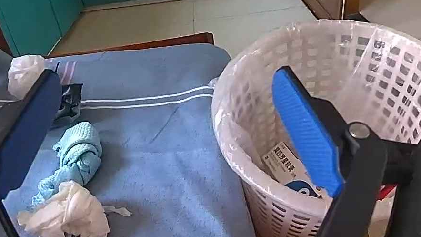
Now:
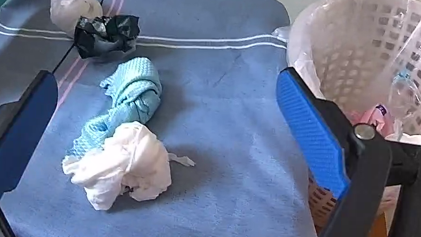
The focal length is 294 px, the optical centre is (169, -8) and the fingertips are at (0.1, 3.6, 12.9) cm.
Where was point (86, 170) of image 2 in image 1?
[33, 222]
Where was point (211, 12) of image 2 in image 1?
[153, 70]
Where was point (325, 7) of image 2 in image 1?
[257, 52]
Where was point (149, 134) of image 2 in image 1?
[81, 191]
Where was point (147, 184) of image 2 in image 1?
[88, 232]
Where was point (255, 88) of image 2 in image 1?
[188, 140]
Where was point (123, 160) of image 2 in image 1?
[59, 213]
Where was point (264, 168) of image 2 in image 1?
[193, 214]
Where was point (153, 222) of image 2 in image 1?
out of view
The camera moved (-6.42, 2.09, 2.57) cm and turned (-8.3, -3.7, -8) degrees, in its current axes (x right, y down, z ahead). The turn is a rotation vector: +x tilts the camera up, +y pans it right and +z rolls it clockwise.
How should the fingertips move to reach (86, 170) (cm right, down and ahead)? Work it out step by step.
In image 1: (33, 222)
Lens distortion: too large to triangulate
Depth: about 16.7 cm
Right of the camera: about -5.7 cm
Down from the camera: about 12.1 cm
Offset = (right, down, depth) - fingertips = (-5.7, 12.1, 16.7) - (0.1, 3.6, 12.9) = (-5.8, 8.5, 3.8) cm
If I closed now, would that point be between the fingertips? no
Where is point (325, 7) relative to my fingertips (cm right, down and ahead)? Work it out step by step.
In image 1: (257, 52)
Lens distortion: too large to triangulate
Depth: about 29.6 cm
Right of the camera: about 17.5 cm
Down from the camera: about 1.7 cm
Offset = (right, down, depth) - fingertips = (17.5, 1.7, 29.6) - (0.1, 3.6, 12.9) = (17.4, -1.9, 16.7) cm
If I closed now, would that point be between the fingertips? no
